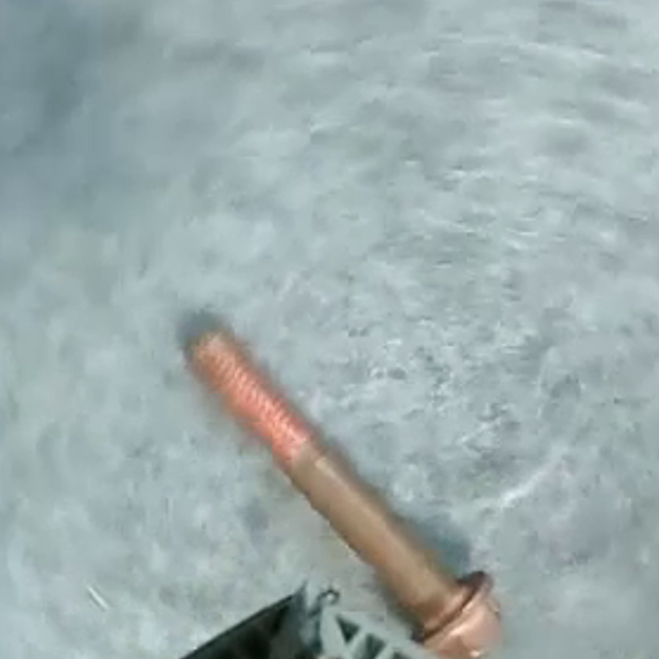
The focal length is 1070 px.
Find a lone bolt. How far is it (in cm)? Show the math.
Pixel: (340, 501)
Opposite edges: (182, 336), (492, 646)
Size in the image = sqrt((492 - 182)**2 + (646 - 336)**2) = 438 px
Physical size ~ 8.2 cm
Depth = focal length * physical size / size in the image = 1070 * 8.2 / 438 = 20.0 cm
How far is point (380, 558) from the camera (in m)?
0.20
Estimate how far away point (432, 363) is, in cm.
19.9
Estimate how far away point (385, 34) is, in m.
0.19
